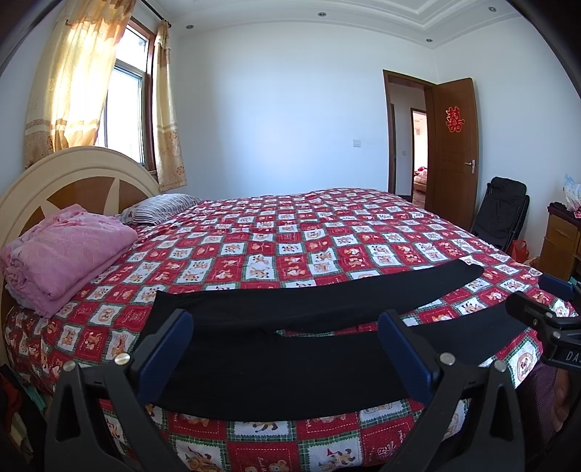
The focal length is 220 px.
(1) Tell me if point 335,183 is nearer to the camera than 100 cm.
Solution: No.
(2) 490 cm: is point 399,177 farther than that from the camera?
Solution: No.
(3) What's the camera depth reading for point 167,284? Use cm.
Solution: About 54.1 cm.
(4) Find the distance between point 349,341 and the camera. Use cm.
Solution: About 33.5 cm.
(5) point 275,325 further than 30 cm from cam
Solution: Yes.
